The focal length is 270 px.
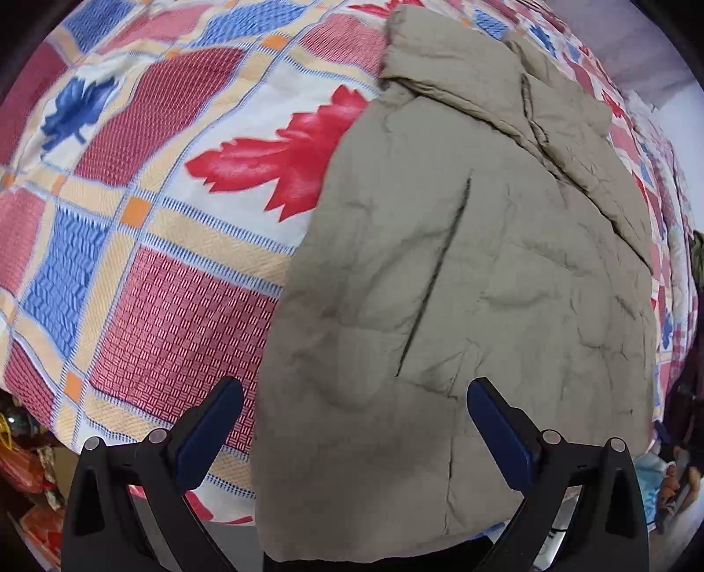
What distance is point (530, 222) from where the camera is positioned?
0.673ft

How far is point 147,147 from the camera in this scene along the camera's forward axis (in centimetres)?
15.0

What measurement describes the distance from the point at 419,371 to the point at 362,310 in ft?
0.174

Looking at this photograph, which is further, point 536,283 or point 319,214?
point 536,283

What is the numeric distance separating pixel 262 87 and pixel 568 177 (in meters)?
0.355

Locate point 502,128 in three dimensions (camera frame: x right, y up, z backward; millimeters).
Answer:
(152, 177, -207)

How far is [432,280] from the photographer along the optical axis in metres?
0.176

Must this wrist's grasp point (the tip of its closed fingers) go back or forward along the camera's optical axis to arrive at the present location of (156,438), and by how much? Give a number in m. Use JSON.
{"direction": "back", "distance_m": 0.074}

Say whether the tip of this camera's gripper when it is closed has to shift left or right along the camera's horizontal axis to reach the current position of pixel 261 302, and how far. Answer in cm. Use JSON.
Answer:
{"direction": "left", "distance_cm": 5.9}

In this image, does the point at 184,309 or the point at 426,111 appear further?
the point at 426,111

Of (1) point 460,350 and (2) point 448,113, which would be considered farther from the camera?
(2) point 448,113

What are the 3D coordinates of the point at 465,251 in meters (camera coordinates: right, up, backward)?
(0.079, 0.035, -0.181)

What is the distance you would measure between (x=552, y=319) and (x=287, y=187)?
0.243 meters

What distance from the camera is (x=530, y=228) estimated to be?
20.4 centimetres

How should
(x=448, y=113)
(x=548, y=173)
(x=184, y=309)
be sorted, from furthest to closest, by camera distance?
(x=548, y=173) > (x=448, y=113) > (x=184, y=309)

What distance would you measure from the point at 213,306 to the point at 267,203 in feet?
0.255

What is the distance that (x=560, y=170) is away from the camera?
232mm

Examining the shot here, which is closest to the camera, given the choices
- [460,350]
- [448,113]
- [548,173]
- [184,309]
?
[184,309]

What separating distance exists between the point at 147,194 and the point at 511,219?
29.6cm

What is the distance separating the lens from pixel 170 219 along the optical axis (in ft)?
0.502

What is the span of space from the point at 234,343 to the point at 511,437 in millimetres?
156

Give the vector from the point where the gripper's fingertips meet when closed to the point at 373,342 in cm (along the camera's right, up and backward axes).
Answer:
(1.2, 1.0, -2.9)

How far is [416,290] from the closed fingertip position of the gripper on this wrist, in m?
0.069

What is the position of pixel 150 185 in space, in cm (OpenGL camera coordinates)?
(-15.5, 8.8, -14.9)

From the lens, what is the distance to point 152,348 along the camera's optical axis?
143 mm

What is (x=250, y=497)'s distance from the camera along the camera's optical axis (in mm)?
143

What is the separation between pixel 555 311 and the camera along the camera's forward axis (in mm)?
194
